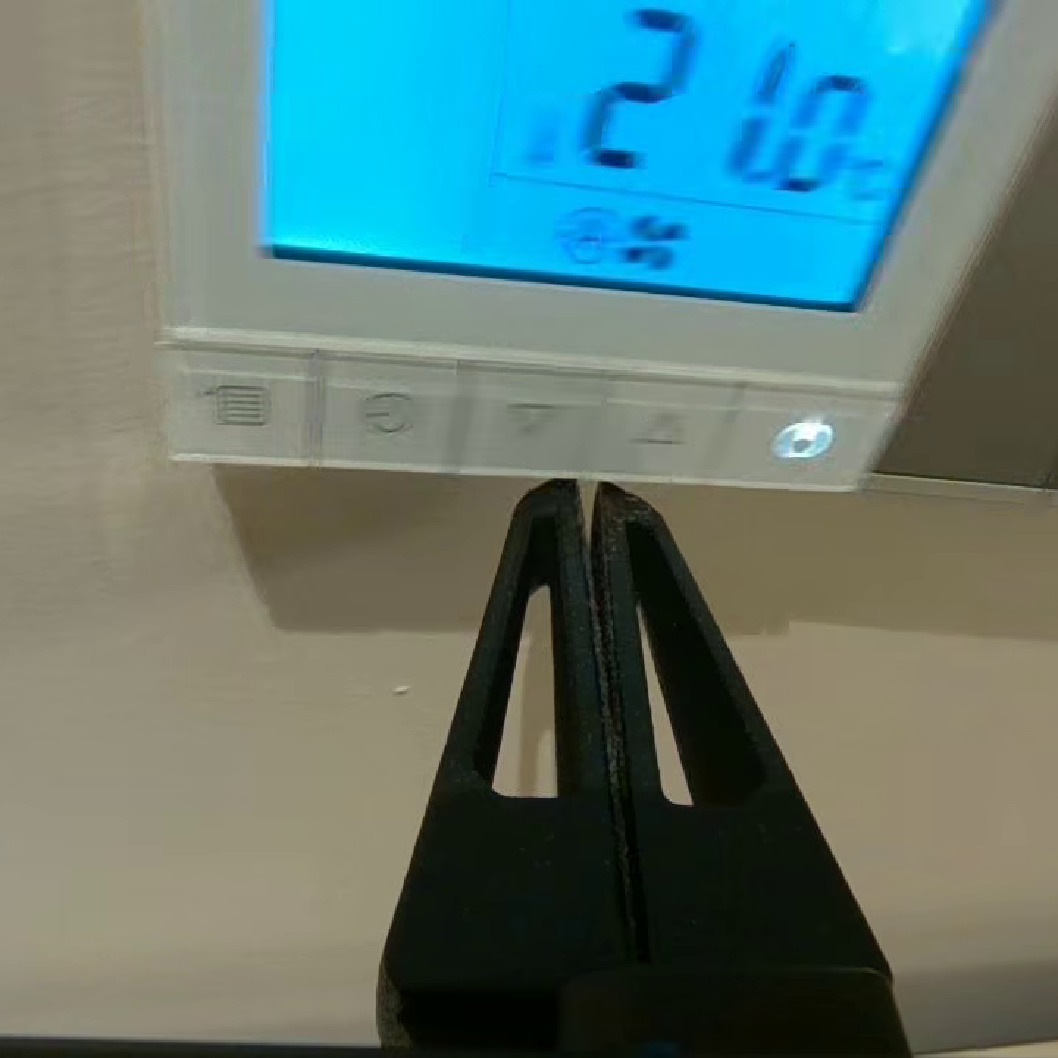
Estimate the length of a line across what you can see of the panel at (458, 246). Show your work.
Physical size ≈ 8.9 cm
Opposite edges: (168, 246), (980, 246)
Size in the image = 980 - 168 = 812 px
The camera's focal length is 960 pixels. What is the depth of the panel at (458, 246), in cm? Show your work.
Distance = focal length × physical size / size in the image = 960 × 8.9 / 812 = 10.5 cm
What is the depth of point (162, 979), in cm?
21.3
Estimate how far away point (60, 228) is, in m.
0.105
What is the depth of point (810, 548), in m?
0.156
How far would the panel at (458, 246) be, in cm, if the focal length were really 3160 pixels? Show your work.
Distance = focal length × physical size / size in the image = 3160 × 8.9 / 812 = 34.6 cm
